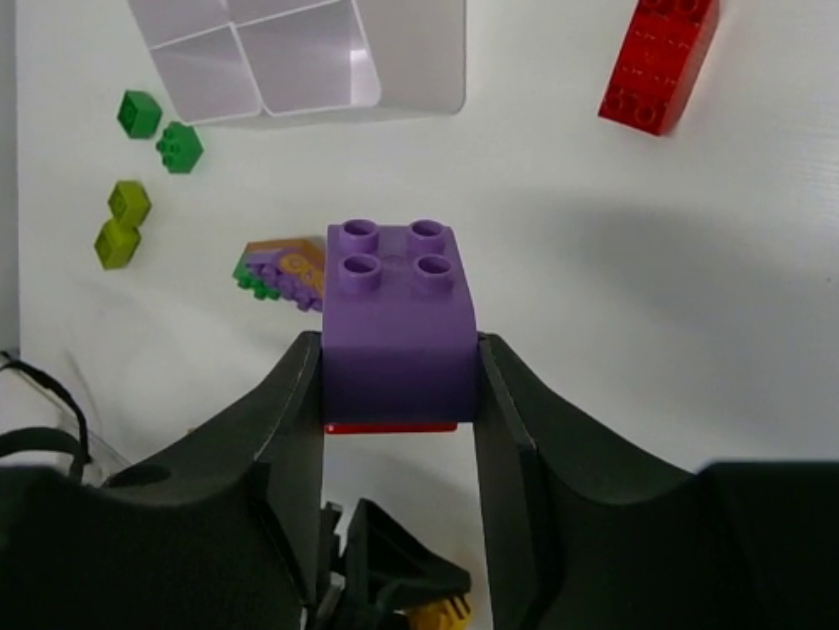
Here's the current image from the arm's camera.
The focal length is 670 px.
If the green square brick at (139, 112) and the small purple brick at (400, 331) traded places, would the green square brick at (139, 112) end up to the right or left of the small purple brick at (400, 331)?
right
If the frame were rotated by two half-turns, where would the green square brick at (139, 112) sit relative to the small purple brick at (400, 331), left or right?
left
